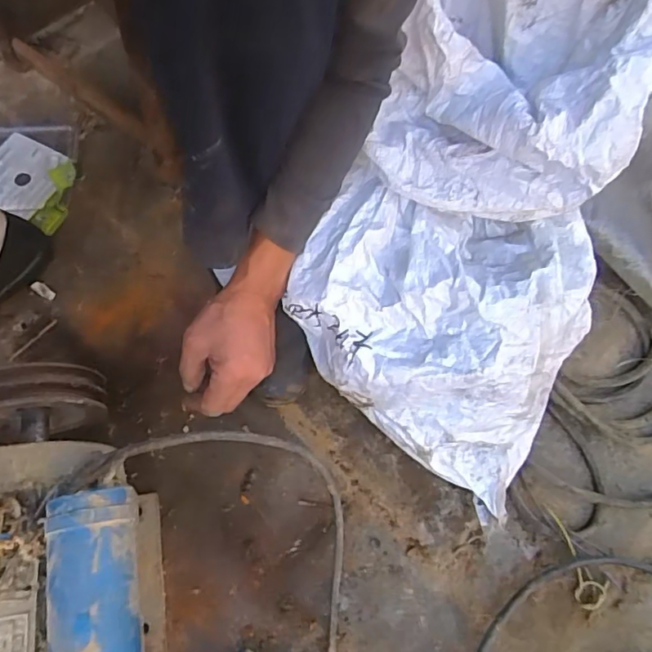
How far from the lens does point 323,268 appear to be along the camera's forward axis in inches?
19.52

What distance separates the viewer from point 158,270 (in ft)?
2.075

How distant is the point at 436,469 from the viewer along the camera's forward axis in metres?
0.519

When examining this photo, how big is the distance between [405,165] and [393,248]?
0.079 m

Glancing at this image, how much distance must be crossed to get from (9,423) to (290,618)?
32.2 cm

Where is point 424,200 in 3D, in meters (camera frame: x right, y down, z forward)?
(0.091, -0.118, 0.482)

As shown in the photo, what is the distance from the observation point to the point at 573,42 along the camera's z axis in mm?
468

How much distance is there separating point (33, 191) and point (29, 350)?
0.765 feet

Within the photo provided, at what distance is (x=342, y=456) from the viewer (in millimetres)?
558

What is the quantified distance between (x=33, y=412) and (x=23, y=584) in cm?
16.2

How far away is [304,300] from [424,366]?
127mm

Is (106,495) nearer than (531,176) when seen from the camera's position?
Yes

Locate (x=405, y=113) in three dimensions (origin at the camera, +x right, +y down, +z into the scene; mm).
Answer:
(78, -211, 507)

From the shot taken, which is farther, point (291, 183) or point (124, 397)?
point (124, 397)

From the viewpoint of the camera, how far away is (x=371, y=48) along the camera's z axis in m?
0.375

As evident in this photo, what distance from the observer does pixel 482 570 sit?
0.524 m

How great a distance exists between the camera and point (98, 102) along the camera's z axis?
68.2cm

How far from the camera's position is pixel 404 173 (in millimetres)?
483

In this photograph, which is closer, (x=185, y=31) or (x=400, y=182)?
(x=185, y=31)

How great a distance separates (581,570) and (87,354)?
56.5cm

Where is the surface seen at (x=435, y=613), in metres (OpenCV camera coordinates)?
(0.102, 0.270, 0.504)

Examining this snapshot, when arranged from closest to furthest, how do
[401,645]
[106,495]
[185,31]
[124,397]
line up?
[185,31] < [106,495] < [401,645] < [124,397]

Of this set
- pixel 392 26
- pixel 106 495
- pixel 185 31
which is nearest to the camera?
pixel 185 31
